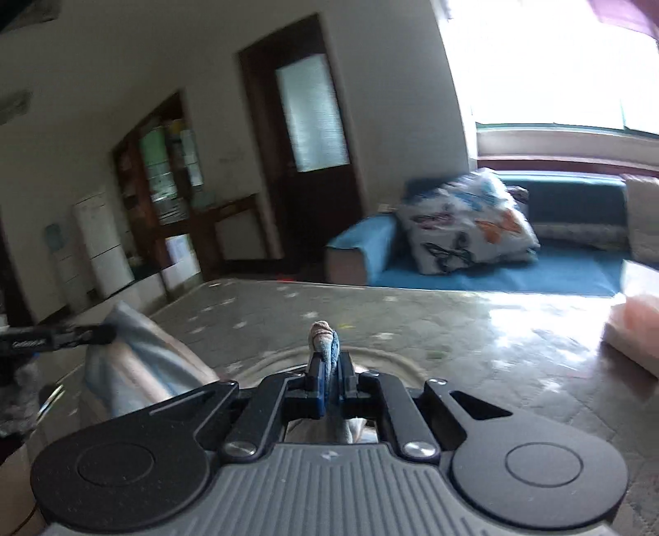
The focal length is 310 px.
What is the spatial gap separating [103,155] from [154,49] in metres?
1.85

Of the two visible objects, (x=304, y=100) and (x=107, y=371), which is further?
(x=304, y=100)

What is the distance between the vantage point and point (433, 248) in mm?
1349

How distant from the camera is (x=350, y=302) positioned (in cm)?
55.5

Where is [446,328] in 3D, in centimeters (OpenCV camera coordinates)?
(16.9, 6.1, 41.8)

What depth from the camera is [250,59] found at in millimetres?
1968

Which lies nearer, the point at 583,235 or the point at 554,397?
the point at 554,397

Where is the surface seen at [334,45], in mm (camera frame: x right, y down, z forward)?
(37, -1611, 1598)

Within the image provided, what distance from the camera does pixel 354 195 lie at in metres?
2.18

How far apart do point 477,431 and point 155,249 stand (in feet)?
9.69

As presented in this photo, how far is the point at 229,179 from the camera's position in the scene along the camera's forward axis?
8.409ft

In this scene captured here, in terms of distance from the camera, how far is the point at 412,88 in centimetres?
153.8

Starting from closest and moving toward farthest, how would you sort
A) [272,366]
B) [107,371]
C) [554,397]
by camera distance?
[107,371]
[554,397]
[272,366]

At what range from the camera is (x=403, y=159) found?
1782 mm

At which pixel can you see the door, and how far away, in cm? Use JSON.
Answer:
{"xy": [312, 144], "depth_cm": 237.5}

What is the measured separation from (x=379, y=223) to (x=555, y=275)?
0.89 m

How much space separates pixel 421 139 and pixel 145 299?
3601 millimetres

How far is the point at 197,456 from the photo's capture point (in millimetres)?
53
